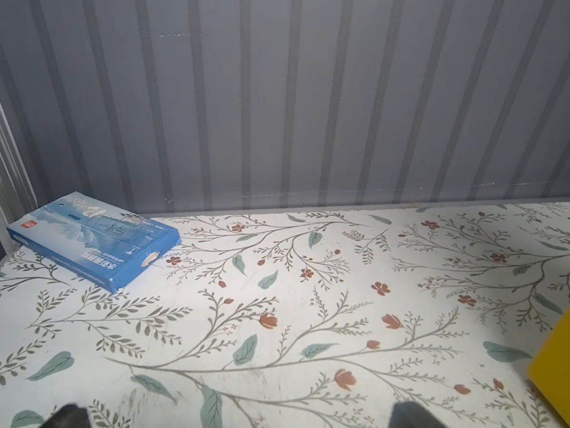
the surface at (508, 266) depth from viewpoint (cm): 36.3
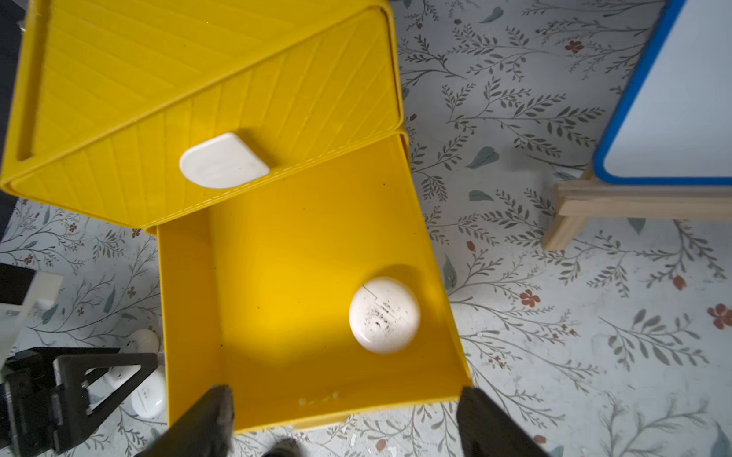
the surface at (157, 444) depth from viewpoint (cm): 6.5
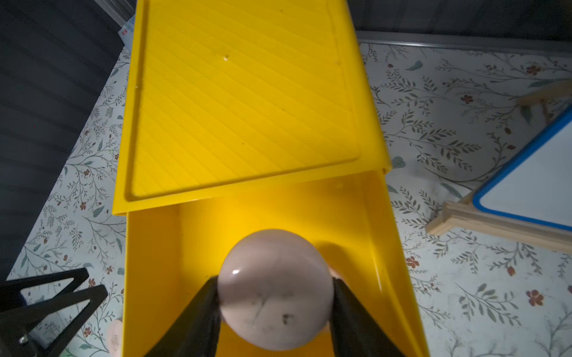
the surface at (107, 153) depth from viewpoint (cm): 47.5
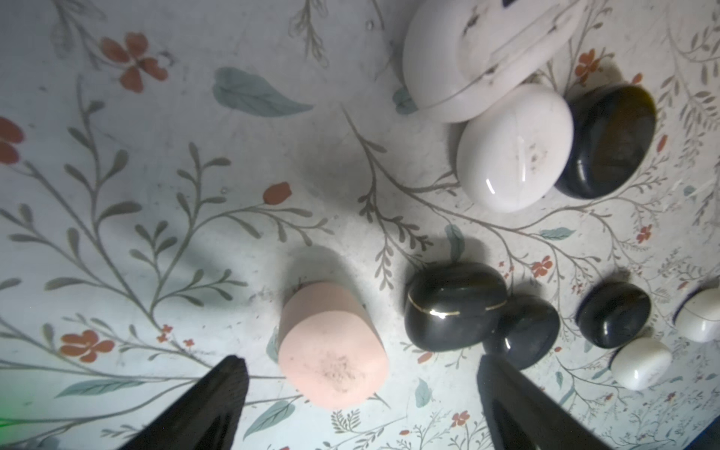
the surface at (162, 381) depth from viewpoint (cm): 11.6
